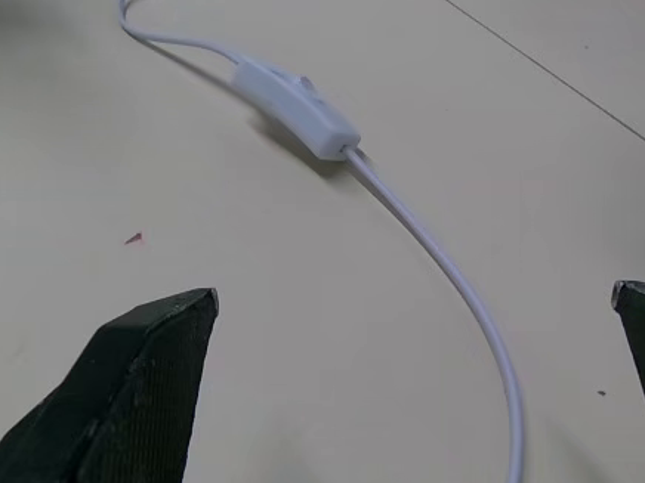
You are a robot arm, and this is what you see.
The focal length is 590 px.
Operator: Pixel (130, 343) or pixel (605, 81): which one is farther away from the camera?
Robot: Pixel (605, 81)
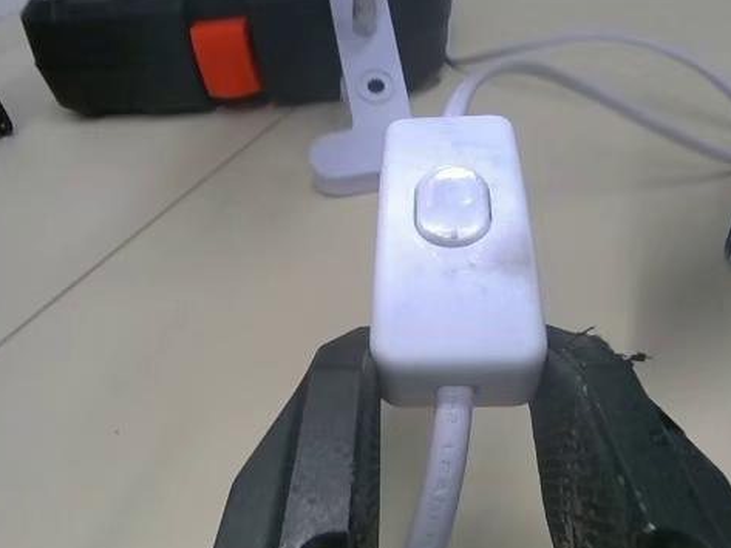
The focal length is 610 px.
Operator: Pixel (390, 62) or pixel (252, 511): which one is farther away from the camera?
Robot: Pixel (390, 62)
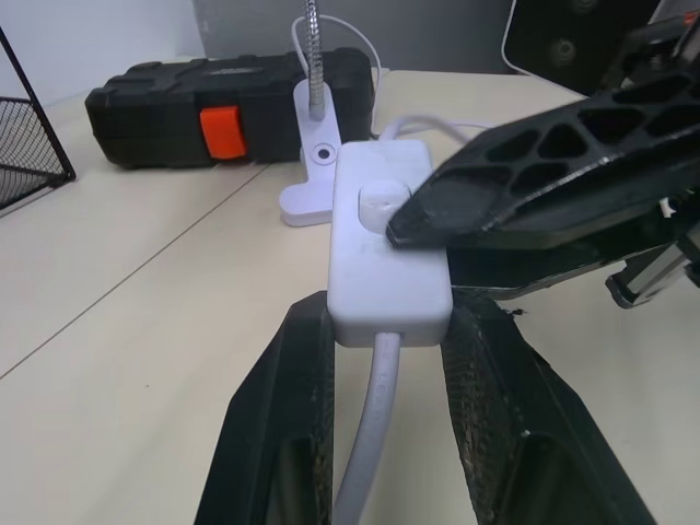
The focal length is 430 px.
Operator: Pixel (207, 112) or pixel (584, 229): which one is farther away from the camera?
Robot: Pixel (207, 112)
